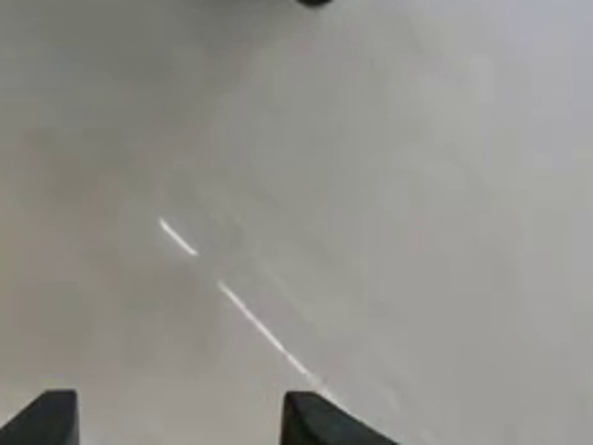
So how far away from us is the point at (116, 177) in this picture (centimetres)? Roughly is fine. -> 23
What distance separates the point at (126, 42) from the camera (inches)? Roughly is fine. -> 9
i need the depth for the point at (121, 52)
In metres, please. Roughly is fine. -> 0.24
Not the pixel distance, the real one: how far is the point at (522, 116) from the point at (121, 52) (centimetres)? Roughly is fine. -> 12
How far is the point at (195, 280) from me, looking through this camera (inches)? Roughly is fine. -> 10
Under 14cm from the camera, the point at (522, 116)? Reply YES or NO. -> NO.
